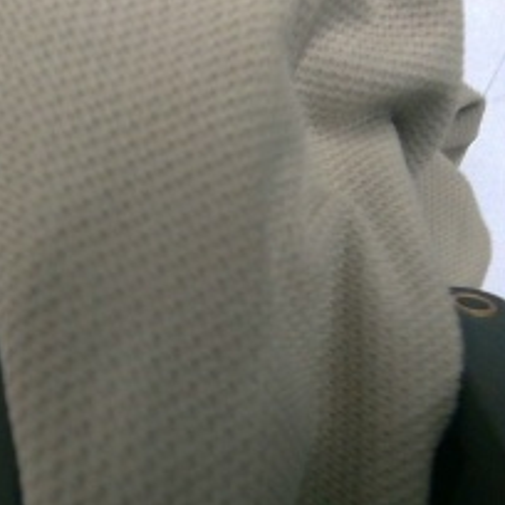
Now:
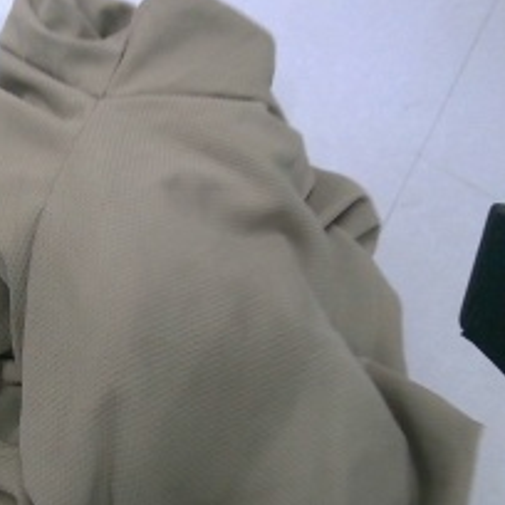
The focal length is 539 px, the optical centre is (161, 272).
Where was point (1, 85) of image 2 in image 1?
out of view
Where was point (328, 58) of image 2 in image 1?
out of view
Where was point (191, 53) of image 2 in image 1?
out of view
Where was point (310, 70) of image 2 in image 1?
out of view
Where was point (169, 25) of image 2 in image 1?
out of view
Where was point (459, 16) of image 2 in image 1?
out of view
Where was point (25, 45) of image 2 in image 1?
out of view
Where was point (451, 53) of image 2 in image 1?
out of view
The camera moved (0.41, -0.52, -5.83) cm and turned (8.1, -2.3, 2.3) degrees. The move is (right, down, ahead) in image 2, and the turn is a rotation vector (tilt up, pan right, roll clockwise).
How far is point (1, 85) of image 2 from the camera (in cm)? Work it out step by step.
Match in image 1: out of view, so can't triangulate
Depth ≈ 16.1 cm
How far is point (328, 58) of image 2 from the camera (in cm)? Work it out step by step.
Match in image 1: out of view, so can't triangulate
Depth ≈ 23.2 cm
